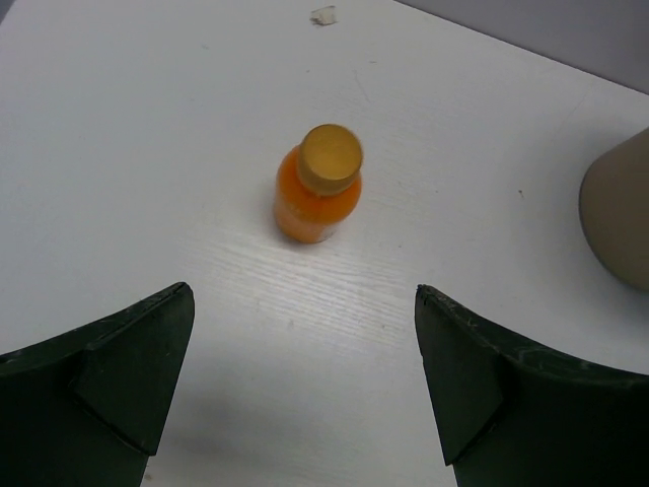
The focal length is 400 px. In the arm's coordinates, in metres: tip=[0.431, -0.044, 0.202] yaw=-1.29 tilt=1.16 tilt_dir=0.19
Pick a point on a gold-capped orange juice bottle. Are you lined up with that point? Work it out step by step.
Gold-capped orange juice bottle: pixel (318, 185)
Going straight down, the gripper lands at: (267, 326)
Offset right in the image ≈ 0.021 m
Offset up in the image ≈ 0.078 m
Image right, in the arm's axes = (cos(yaw), sin(yaw)) = (cos(-1.29), sin(-1.29)) = (0.277, -0.961)
Image up, in the arm's axes = (-sin(yaw), cos(yaw)) = (0.961, 0.277)
Move = offset right × image right + offset up × image up = 0.021 × (0.277, -0.961) + 0.078 × (0.961, 0.277) = (0.081, 0.001) m
Target = tip + move = (0.431, -0.044) + (0.081, 0.001) = (0.512, -0.043) m
Length of the move = √(0.081² + 0.001²) = 0.081 m
Lined up (within 0.02 m)? 0.081 ≥ 0.02, so no
